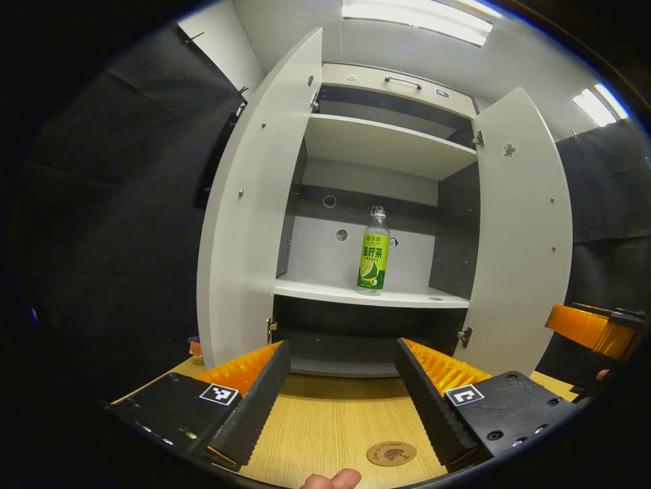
Query: Is pixel (488,372) more distant from the camera than 10 centimetres?
Options: No | Yes
Result: Yes
Query: Let me check the distance from pixel (416,316) to pixel (488,372).
Options: 8 centimetres | 39 centimetres | 18 centimetres
Result: 39 centimetres
Query: whats closer to the camera pixel (310,97) or pixel (223,372)
Options: pixel (223,372) | pixel (310,97)
Result: pixel (223,372)
